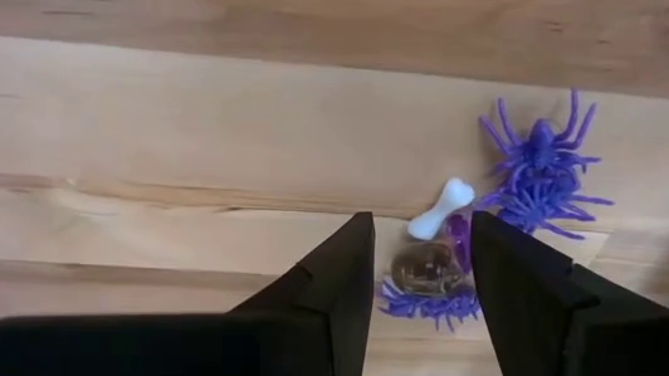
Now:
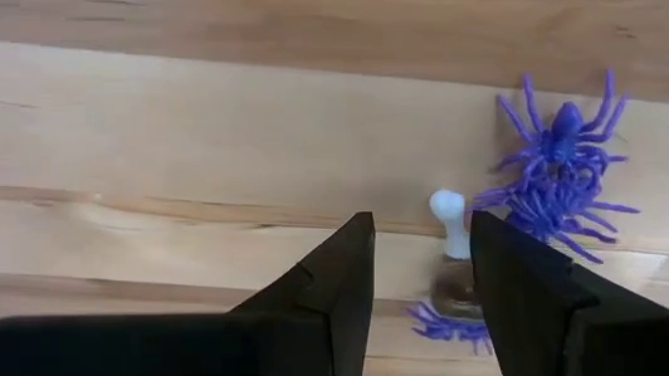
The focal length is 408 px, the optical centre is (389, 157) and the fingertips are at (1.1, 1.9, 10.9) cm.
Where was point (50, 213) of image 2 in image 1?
[26, 198]
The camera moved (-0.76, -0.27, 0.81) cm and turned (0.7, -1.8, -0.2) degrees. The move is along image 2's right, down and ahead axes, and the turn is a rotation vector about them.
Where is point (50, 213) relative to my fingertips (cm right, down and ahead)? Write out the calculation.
In image 1: (26, 198)
Lens distortion: small, but the shift is too small to rely on once the turn is undone
Depth ≈ 12.0 cm
Right of the camera = (x - centre x) × depth / focal length = (50 - 389) × 12.0 / 408 = -10.0 cm
Down from the camera = (y - centre y) × depth / focal length = (213 - 157) × 12.0 / 408 = 1.6 cm
From the fingertips = (right, down, depth) - fingertips = (-10.0, 1.6, 12.0) - (1.1, 1.9, 10.9) = (-11.1, -0.3, 1.1) cm
Would closing now pinch that exact spot? no
